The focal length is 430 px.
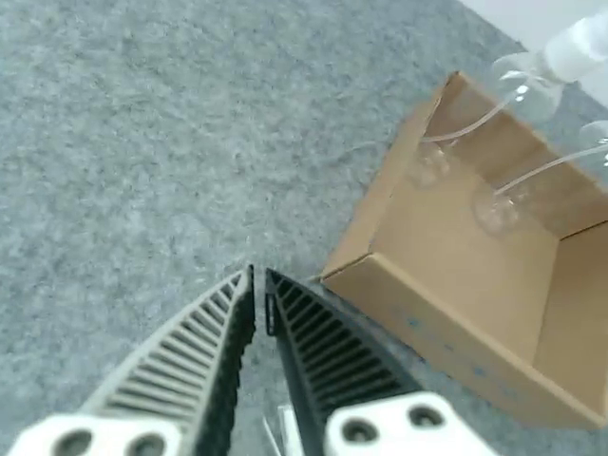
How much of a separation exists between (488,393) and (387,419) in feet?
0.646

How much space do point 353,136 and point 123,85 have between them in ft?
0.471

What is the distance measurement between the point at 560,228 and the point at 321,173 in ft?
0.621

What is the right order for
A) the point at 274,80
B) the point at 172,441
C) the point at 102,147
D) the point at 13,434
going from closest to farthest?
the point at 172,441 < the point at 13,434 < the point at 102,147 < the point at 274,80

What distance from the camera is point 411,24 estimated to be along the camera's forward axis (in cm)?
35.6

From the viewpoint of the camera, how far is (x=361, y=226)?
0.231 m

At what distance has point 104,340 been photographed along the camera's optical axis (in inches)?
7.49

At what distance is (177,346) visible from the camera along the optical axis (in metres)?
0.096

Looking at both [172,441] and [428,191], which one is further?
[428,191]

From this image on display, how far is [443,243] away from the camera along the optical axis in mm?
282

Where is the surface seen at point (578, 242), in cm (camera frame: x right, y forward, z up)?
(19.9, 31.1, -0.9)

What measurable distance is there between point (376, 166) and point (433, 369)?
13.1cm

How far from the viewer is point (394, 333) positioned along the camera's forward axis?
0.239m

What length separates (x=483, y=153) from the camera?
300mm

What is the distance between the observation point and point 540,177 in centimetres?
29.4

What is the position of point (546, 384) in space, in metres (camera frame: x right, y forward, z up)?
(0.113, 0.200, -0.071)

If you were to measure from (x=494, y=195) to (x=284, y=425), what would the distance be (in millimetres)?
220

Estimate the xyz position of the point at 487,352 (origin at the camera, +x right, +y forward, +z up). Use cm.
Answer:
(8.7, 20.2, -5.7)

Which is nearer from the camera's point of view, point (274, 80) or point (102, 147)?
point (102, 147)

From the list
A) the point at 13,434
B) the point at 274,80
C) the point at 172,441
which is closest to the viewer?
the point at 172,441

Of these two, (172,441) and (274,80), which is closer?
(172,441)

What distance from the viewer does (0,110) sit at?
0.682 feet

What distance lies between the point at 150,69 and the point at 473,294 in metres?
0.240
